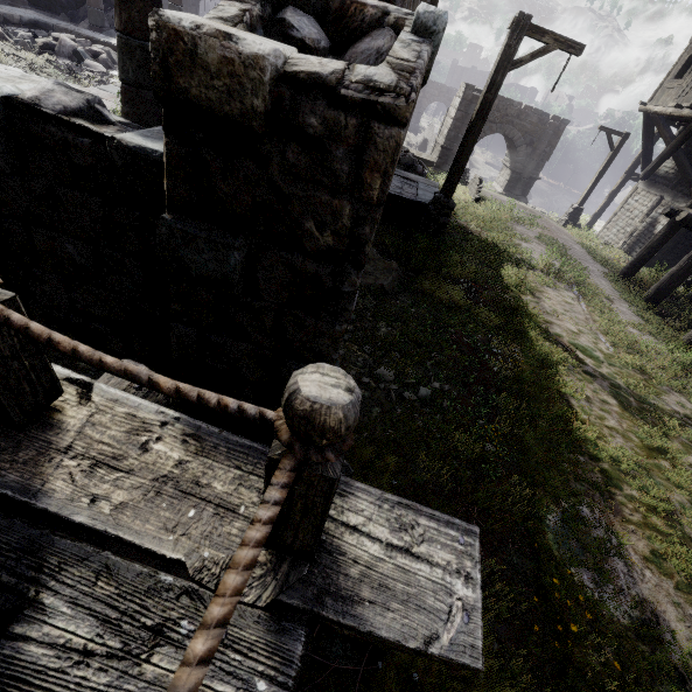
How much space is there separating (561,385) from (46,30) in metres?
20.9

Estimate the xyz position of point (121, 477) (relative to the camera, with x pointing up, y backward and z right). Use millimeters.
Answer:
(-465, -1318, -791)

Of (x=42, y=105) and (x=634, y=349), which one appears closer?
(x=42, y=105)

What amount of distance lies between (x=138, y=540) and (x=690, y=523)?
5898mm

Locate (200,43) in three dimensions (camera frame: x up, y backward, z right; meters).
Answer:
(1.51, -1.87, -0.73)

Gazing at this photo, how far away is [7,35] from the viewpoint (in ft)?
37.1

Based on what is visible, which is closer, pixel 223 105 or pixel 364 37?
pixel 223 105

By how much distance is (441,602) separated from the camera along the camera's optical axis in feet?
4.39

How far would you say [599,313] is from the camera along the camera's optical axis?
8963mm

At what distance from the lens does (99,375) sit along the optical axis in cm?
371

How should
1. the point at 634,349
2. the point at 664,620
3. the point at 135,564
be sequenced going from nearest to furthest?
the point at 135,564
the point at 664,620
the point at 634,349

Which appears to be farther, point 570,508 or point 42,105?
point 570,508

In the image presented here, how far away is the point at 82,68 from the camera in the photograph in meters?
11.5

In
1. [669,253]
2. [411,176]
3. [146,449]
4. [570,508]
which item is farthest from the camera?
[669,253]

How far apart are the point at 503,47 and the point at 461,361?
21.8 feet

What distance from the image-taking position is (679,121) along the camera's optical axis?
16.3 m

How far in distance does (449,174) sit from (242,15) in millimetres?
7743

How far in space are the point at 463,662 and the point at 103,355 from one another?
149 centimetres

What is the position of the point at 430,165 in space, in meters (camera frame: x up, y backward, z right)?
(13.41, -27.72, 6.22)

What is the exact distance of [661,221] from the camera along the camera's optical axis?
54.8 ft

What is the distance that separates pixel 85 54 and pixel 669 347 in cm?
1835

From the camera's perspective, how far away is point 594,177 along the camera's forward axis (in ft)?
62.5

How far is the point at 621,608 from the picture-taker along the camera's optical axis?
3.36 m
